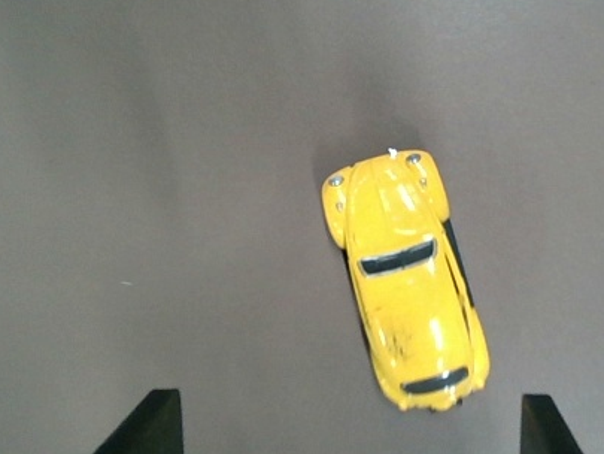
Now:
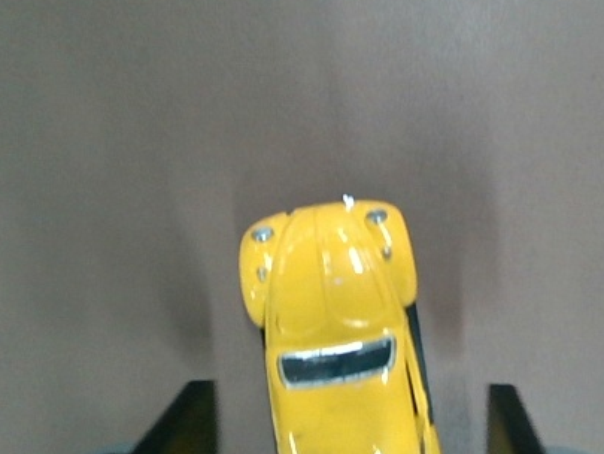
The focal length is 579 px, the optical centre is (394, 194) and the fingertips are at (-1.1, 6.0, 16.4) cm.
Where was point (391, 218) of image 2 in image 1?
[424, 159]
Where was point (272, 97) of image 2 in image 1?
[329, 86]
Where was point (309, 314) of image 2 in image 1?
[375, 230]
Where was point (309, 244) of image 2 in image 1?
[369, 183]
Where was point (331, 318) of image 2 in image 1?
[390, 231]
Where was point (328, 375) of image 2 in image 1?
[393, 267]
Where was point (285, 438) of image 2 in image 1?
[369, 313]
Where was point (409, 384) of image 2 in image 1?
[449, 270]
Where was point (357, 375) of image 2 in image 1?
[412, 264]
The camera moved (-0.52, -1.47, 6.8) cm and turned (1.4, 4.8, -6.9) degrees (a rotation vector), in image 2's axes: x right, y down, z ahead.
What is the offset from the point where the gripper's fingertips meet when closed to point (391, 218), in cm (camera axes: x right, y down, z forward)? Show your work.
In image 1: (424, 159)
Lens distortion: small
Without the rotation = (424, 159) rotated by (-1.4, -4.8, 6.9) degrees = (379, 174)
Parallax in y = 174 - 218 = -44 px
Pixels from centre = 174 - 194 = -20 px
Depth = (focal length * move down - pixels from centre * move ahead) / parallax = (579 * (-1.47) - (-20) * 6.8) / (-44) = (-851.13 - (-136)) / (-44) = -715.13 / (-44) = 16.3 cm
Right of the camera = (x - centre x) * depth / focal length = (391 - 394) * 16.3 / 579 = -0.1 cm
Down from the camera = (y - centre y) * depth / focal length = (218 - 194) * 16.3 / 579 = 0.7 cm
From the fingertips = (right, down, depth) - fingertips = (-0.1, 0.7, 16.3) - (-1.1, 6.0, 16.4) = (1.0, -5.3, -0.1) cm
Is that point where the fingertips would close? no
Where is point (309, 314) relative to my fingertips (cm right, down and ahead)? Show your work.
In image 1: (375, 230)
Lens distortion: small
Without the rotation = (375, 230) rotated by (-1.4, -4.8, 6.9) degrees = (321, 239)
Parallax in y = 239 - 314 = -75 px
Pixels from centre = 239 - 194 = 45 px
Depth = (focal length * move down - pixels from centre * move ahead) / parallax = (579 * (-1.47) - 45 * 6.8) / (-75) = (-851.13 - 306) / (-75) = -1157.13 / (-75) = 15.4 cm
Right of the camera = (x - centre x) * depth / focal length = (309 - 394) * 15.4 / 579 = -2.3 cm
Down from the camera = (y - centre y) * depth / focal length = (314 - 194) * 15.4 / 579 = 3.2 cm
From the fingertips = (right, down, depth) - fingertips = (-2.3, 3.2, 15.4) - (-1.1, 6.0, 16.4) = (-1.2, -2.8, -1.0) cm
Is that point where the fingertips would close? no
